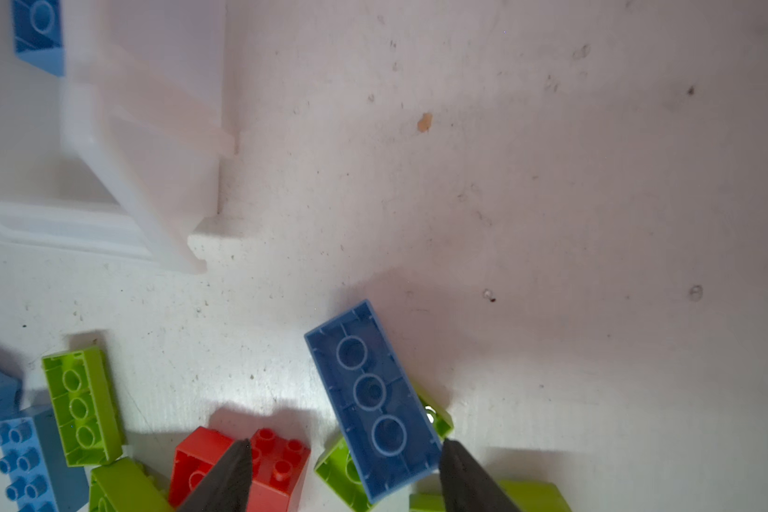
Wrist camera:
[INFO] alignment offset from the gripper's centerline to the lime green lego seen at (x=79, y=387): Left: 5.9 inches / down: 1.9 inches.
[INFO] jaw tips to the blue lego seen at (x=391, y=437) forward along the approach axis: 0.8 inches.
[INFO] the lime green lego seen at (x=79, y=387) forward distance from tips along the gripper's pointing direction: 3.0 inches.
